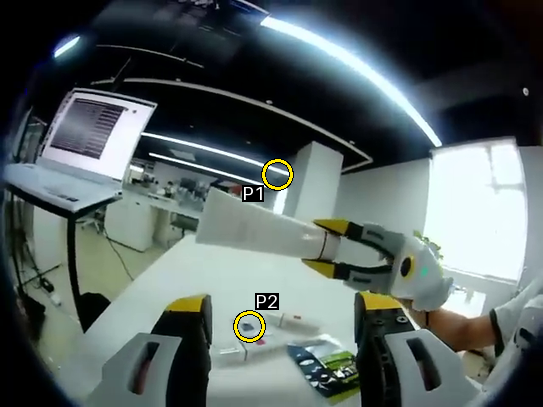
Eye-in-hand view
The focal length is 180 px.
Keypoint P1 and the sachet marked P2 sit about 17 feet from each other.
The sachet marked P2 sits 1 foot from the camera.
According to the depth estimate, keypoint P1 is 17 feet from the camera.
